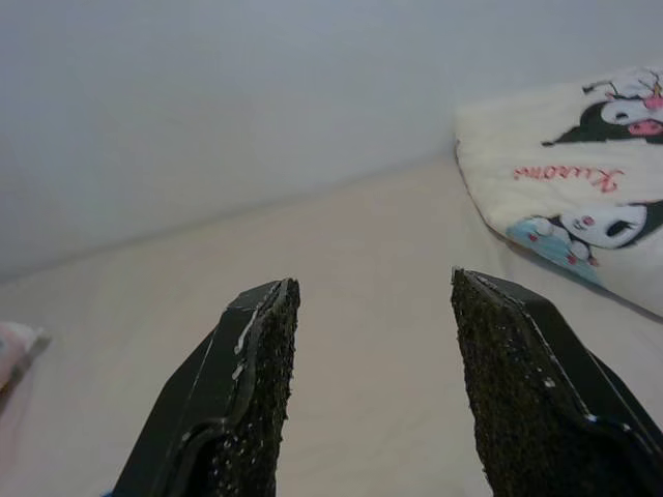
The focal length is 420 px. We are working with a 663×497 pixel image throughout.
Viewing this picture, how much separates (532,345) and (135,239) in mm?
1022

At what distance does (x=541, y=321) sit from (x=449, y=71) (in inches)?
33.06

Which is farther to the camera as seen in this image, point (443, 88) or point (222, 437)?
point (443, 88)

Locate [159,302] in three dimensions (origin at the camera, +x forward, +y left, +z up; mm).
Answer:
(764, 315, -97)

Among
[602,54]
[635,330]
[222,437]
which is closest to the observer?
[222,437]

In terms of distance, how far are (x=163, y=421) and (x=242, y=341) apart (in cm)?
1.7

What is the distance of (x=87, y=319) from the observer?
2.575ft

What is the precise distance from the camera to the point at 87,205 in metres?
0.913

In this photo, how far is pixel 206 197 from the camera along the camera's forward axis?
2.986 feet

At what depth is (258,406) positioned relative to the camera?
72mm

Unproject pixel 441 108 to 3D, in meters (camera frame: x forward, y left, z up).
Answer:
(0.838, -0.211, 0.278)

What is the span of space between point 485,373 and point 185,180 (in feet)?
2.902

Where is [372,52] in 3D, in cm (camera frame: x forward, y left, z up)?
(79.7, -7.1, 36.9)

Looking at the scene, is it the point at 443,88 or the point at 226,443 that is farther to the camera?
the point at 443,88

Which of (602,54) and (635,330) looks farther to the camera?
(602,54)

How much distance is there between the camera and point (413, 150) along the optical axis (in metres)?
0.875

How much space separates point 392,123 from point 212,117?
1.150 ft

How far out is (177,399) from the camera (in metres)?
0.065

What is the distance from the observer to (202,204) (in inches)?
36.22

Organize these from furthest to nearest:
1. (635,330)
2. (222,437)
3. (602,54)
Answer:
1. (602,54)
2. (635,330)
3. (222,437)

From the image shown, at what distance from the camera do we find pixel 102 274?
0.891 m

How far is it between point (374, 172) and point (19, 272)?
0.874 meters

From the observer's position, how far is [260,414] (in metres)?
0.072
